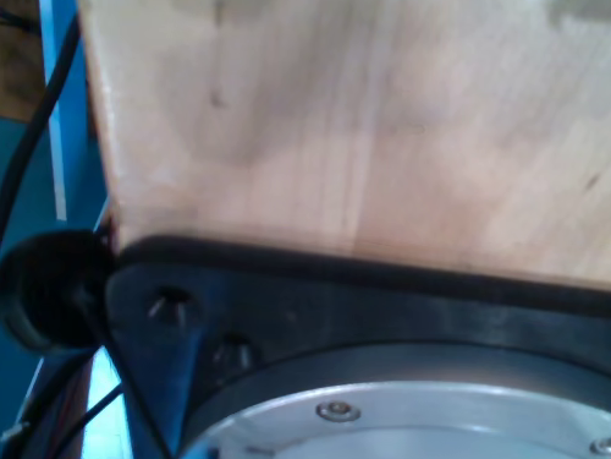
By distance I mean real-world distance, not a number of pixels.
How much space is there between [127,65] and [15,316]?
63mm

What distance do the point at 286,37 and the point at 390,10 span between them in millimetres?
15

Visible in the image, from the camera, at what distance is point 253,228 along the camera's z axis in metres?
0.134

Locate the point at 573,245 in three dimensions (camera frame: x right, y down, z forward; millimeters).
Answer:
(47, 3, 130)

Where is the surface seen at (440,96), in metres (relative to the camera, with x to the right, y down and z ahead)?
(0.020, -0.020, 0.110)

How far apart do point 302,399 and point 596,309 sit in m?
0.057

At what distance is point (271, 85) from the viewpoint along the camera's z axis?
0.111 metres

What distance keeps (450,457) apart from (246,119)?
7.2 centimetres

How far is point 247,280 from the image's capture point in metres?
0.135

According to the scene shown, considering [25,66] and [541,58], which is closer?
[541,58]

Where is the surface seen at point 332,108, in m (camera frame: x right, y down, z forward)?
(0.004, -0.018, 0.113)

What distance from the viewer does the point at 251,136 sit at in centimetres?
11.9

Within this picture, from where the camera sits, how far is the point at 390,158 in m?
0.119

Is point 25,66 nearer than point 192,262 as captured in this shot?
No

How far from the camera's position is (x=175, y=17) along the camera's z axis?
0.105 meters

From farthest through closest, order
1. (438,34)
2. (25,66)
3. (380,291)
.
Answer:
(25,66) → (380,291) → (438,34)

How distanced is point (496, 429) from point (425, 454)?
0.050 ft

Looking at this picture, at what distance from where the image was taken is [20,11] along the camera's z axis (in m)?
1.251

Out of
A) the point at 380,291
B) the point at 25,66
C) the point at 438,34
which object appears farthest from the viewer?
the point at 25,66

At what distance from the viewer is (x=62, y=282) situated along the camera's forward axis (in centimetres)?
14.9

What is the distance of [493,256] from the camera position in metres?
0.134

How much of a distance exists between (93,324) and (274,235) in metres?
0.043
